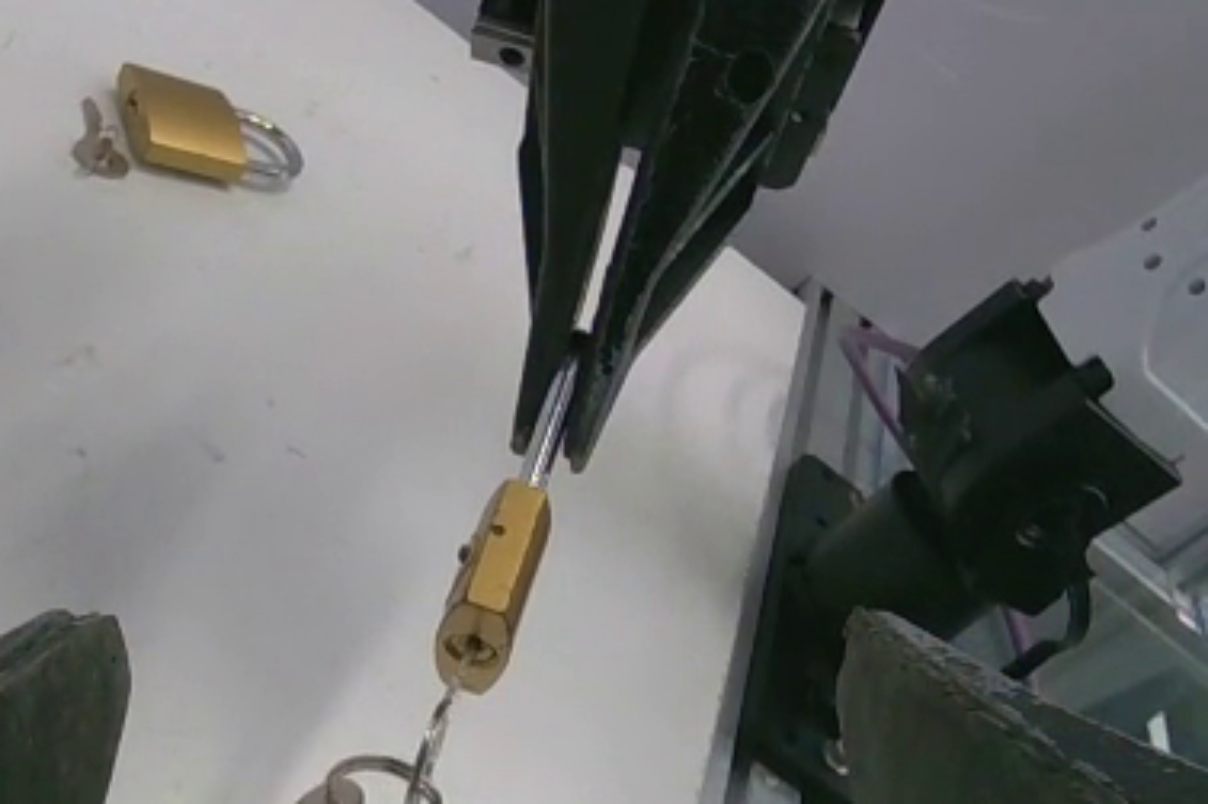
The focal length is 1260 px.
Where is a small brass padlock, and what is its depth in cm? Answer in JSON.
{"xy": [184, 123], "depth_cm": 45.9}
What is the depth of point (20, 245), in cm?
39.3
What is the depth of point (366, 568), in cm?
38.4
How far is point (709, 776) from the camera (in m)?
0.412
